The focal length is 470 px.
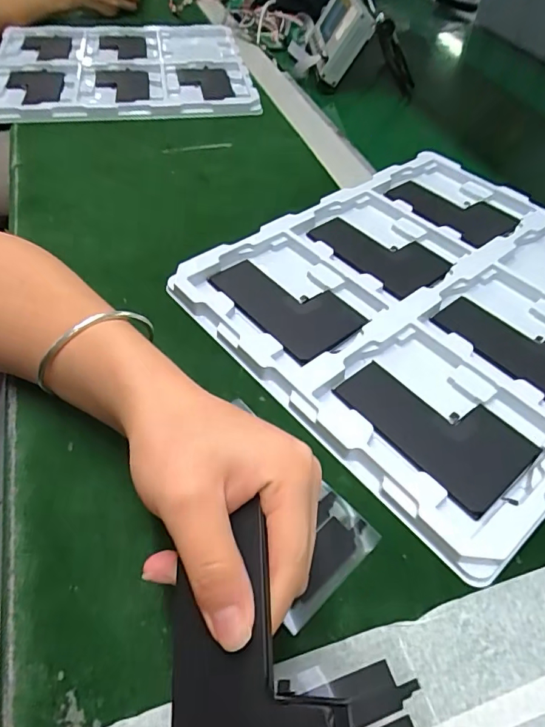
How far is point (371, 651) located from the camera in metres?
0.213

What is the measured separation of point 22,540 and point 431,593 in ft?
0.666

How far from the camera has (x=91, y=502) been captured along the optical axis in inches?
9.80

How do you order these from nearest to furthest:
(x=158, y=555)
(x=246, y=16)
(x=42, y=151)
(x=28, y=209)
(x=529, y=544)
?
(x=158, y=555) < (x=529, y=544) < (x=28, y=209) < (x=42, y=151) < (x=246, y=16)

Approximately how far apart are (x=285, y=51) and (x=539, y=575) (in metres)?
0.771

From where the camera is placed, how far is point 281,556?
16.7 cm

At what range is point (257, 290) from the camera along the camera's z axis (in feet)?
1.172

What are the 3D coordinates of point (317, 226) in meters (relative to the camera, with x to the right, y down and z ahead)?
(0.039, -0.120, 0.415)

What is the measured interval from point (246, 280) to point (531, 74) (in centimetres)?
61.8

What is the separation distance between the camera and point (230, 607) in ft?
0.507

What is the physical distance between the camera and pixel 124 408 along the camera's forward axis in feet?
0.656

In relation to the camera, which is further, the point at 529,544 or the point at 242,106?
the point at 242,106

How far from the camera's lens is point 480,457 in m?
0.273

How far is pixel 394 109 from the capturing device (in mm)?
638

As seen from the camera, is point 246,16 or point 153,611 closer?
point 153,611

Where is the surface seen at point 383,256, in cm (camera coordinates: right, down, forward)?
(9.1, -8.7, 38.7)

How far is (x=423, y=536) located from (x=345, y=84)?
23.44 inches

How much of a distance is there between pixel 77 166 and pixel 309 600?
47.3 centimetres

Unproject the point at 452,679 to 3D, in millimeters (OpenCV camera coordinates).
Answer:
(79, 139, 208)

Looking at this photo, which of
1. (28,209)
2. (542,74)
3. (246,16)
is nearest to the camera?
(28,209)

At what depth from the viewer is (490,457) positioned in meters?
0.273

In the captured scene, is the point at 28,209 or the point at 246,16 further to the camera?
the point at 246,16

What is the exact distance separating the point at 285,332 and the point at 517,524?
0.177 metres
